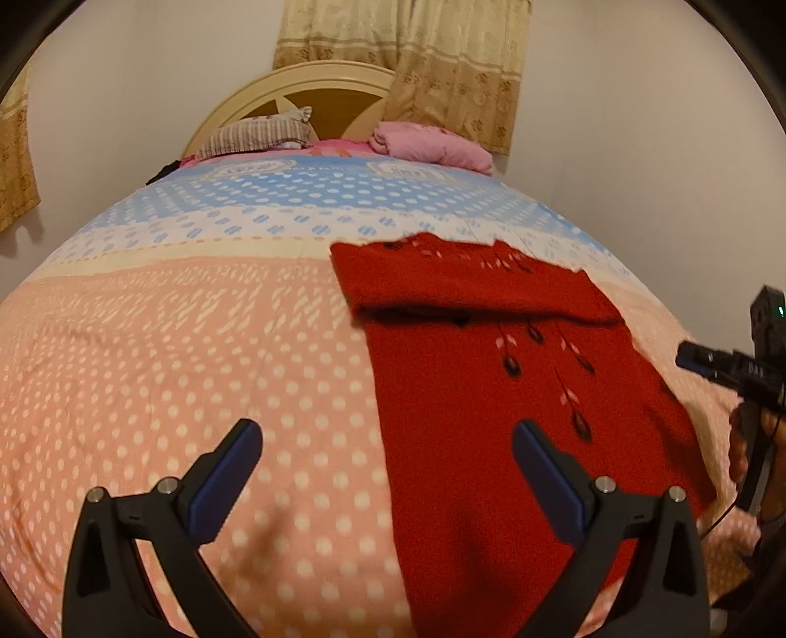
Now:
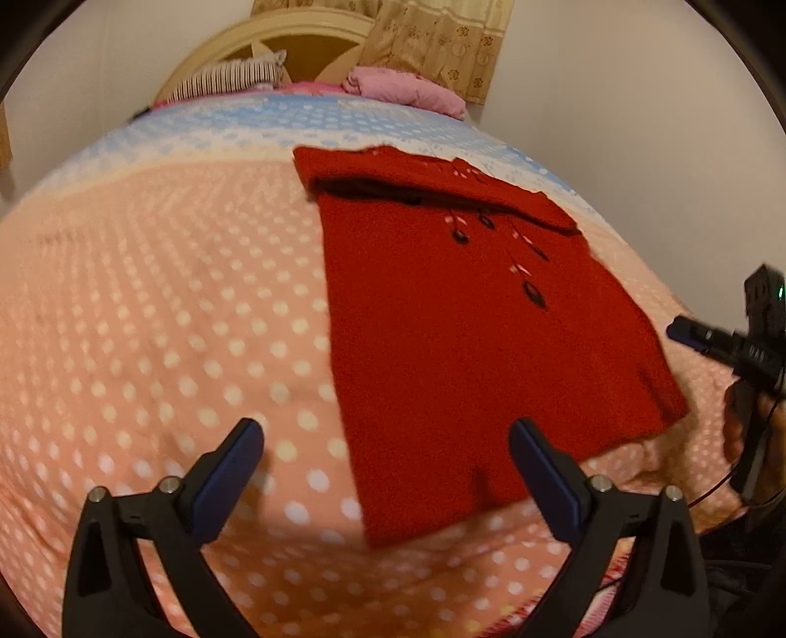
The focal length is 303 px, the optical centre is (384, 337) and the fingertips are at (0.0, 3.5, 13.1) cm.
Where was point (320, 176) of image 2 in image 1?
[367, 303]
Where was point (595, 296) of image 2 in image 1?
[637, 402]
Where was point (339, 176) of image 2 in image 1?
[388, 304]
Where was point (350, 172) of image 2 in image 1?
[399, 298]
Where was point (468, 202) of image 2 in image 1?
[518, 314]
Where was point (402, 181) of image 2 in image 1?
[453, 302]
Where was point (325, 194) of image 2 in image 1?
[372, 321]
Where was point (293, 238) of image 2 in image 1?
[343, 385]
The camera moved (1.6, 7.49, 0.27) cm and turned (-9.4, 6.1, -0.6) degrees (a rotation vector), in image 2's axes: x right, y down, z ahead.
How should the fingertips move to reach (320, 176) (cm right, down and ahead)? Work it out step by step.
In image 1: (367, 303)
Lens distortion: too large to triangulate
Depth ≈ 24.6 cm
Right of the camera ≈ -5.9 cm
Down from the camera ≈ -14.8 cm
From the fingertips = (right, down, depth) − fingertips = (-5.9, -14.8, 24.6) − (0.0, 3.5, 13.1) = (-5.9, -18.3, 11.5) cm
Between the fingers? no
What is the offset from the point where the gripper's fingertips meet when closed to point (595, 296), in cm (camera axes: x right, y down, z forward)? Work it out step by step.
In image 1: (637, 402)
Lens distortion: too large to triangulate
Depth ≈ 25.4 cm
Right of the camera ≈ 21.6 cm
Down from the camera ≈ -4.3 cm
From the fingertips = (right, down, depth) − fingertips = (21.6, -4.3, 25.4) − (0.0, 3.5, 13.1) = (21.6, -7.8, 12.3) cm
Between the fingers? no
